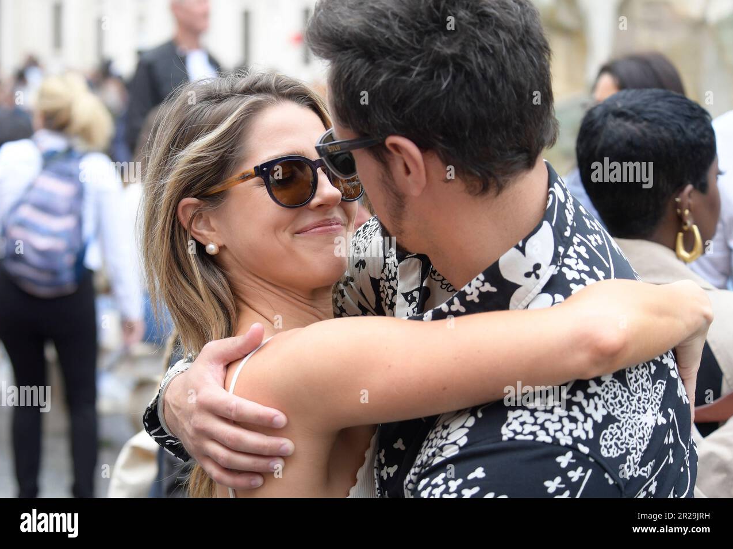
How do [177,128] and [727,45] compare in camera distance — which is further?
[727,45]

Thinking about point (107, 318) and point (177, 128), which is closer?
point (177, 128)

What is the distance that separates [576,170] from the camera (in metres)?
4.07

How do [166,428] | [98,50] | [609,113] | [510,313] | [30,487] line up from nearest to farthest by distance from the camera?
1. [510,313]
2. [166,428]
3. [609,113]
4. [30,487]
5. [98,50]

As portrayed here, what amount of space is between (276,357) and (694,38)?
28.1ft

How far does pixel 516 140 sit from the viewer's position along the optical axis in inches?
59.7

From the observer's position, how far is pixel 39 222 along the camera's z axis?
4.40 metres

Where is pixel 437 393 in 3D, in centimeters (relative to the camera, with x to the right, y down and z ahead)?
(12, 21, 146)

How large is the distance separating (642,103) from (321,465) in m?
1.41

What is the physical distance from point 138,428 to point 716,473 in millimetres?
2844

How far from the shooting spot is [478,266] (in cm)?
161

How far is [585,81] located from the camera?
960 cm

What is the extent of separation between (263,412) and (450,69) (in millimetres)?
721

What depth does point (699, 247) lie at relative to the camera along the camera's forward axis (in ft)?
8.14

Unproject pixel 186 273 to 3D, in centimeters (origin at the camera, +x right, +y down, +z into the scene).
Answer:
(-45, 0, 208)

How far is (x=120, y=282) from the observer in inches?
205

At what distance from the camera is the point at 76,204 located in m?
4.50

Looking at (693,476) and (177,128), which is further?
(177,128)

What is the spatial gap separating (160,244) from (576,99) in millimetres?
6702

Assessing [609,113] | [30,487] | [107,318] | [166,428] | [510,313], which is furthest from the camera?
[107,318]

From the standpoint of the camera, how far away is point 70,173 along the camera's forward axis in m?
4.52

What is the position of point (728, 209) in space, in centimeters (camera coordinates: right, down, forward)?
(137, -24, 318)

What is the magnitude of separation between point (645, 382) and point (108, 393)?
235 inches
